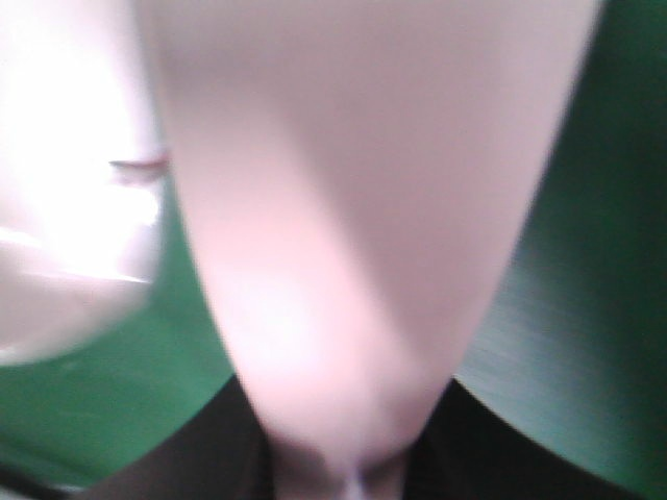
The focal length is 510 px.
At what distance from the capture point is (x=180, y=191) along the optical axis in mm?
77

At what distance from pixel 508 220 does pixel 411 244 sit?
0.021 metres

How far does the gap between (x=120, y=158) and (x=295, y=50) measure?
0.144 meters

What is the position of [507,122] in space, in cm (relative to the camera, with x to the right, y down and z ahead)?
(2.5, -1.6, 7.6)

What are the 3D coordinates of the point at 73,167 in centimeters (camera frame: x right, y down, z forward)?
(-9.7, -2.5, 19.3)

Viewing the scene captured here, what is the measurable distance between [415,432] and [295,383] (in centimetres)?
2.3

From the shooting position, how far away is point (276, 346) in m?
0.077

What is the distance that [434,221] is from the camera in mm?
70

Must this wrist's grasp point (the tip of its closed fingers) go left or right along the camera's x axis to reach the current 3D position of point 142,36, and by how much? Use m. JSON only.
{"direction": "left", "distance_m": 0.063}

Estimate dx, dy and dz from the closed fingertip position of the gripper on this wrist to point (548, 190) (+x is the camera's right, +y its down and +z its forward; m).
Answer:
(0.059, -0.042, 0.022)

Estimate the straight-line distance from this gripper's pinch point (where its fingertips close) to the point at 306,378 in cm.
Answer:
3.1

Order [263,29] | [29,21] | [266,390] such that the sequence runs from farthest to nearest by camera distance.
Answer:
[29,21], [266,390], [263,29]

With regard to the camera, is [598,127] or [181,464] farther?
[598,127]

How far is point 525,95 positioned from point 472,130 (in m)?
0.023

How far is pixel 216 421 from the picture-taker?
0.081 m

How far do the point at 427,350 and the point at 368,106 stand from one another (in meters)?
0.036

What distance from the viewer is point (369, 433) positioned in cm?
7.3

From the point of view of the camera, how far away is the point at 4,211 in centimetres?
17.2

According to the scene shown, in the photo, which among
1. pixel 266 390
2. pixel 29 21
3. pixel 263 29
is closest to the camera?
pixel 263 29

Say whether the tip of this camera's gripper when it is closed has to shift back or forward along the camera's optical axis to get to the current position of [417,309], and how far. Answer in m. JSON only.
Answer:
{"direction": "back", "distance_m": 0.043}

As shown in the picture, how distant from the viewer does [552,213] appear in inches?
5.03

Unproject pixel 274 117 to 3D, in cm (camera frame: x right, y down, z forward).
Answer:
(-0.8, -1.5, 6.6)

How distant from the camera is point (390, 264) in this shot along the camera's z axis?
0.074 m

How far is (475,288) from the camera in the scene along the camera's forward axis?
8.5cm

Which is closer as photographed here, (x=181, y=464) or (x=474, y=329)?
(x=181, y=464)

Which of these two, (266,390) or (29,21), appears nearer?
(266,390)
